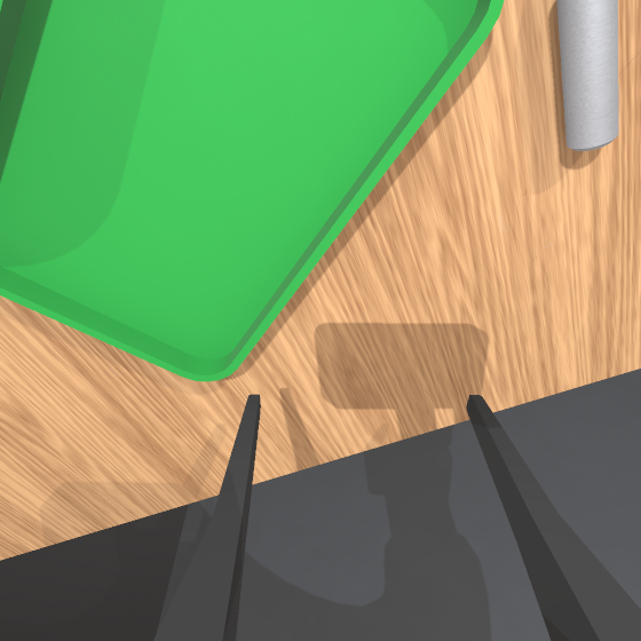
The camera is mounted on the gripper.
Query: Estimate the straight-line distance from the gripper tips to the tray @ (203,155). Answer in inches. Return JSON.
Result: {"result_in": 3.5}
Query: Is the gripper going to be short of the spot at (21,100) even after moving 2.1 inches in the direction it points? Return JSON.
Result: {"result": false}
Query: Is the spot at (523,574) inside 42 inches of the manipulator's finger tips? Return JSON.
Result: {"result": true}
